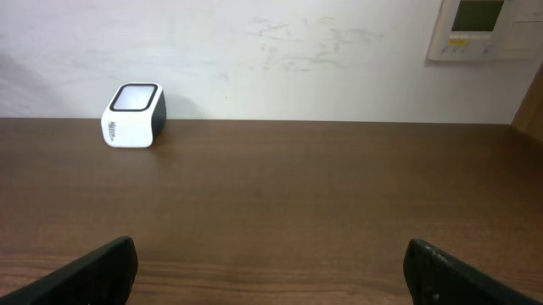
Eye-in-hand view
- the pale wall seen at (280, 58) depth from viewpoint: 570 millimetres
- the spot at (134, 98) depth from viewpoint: 519 millimetres
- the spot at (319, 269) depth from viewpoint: 287 millimetres
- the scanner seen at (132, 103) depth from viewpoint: 509 millimetres
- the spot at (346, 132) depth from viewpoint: 588 millimetres
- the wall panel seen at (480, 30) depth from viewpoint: 542 millimetres
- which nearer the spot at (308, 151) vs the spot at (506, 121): The spot at (308, 151)
